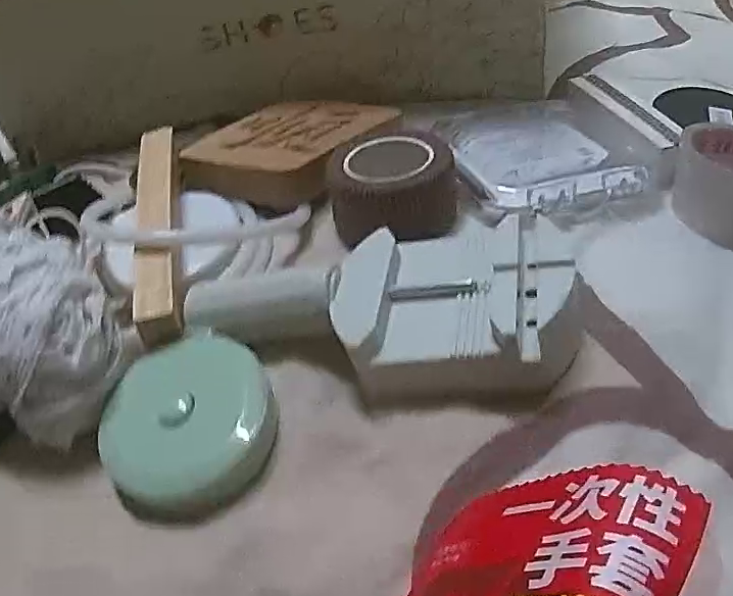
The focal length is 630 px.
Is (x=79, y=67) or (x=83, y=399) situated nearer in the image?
(x=83, y=399)

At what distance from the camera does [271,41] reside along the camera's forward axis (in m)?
0.238

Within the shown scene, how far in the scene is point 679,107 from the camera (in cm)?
19.8

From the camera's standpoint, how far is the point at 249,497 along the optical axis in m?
0.122

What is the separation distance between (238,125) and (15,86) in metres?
0.140

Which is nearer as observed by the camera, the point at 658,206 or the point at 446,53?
the point at 658,206

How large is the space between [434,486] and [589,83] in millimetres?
164

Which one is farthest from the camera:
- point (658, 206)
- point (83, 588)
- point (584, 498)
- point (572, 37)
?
point (572, 37)

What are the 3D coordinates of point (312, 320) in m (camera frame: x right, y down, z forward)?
(-0.012, 0.005, 0.146)

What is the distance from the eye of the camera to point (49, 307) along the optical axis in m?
0.134

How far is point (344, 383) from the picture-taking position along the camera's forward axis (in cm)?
14.0

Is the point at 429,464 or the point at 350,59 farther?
the point at 350,59

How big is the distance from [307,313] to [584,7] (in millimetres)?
260

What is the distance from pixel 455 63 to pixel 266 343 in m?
0.139

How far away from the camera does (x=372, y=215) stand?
16.8 centimetres

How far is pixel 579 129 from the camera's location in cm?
20.5

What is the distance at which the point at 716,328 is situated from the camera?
138mm

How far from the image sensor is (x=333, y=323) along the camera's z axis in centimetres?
13.6

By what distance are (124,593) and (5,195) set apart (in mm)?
197

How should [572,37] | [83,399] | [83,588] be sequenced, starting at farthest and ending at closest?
1. [572,37]
2. [83,399]
3. [83,588]

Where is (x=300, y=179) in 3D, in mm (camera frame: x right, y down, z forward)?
(-20, -36, 187)

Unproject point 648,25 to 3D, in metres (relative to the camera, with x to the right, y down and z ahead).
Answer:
(0.133, -0.151, 0.284)

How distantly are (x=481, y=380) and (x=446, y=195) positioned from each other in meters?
0.061
